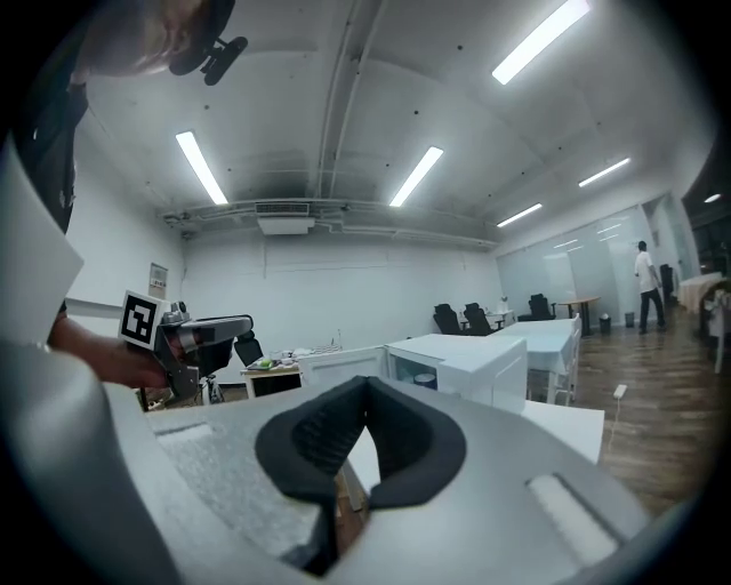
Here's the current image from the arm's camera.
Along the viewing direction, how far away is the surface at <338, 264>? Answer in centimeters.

Around 358 cm

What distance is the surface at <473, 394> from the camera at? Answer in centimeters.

Around 31 cm

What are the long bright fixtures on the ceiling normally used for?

They are used to light up the room.

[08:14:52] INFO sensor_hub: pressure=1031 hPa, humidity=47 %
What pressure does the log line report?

The log line reports a pressure of 1031 hPa.

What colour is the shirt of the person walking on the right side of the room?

The shirt is white.

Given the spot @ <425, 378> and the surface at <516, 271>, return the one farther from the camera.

The surface at <516, 271>

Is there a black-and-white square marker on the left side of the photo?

Yes, there is a black-and-white square marker on the left.

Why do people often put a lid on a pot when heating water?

A lid keeps the heat in so the water boils faster.

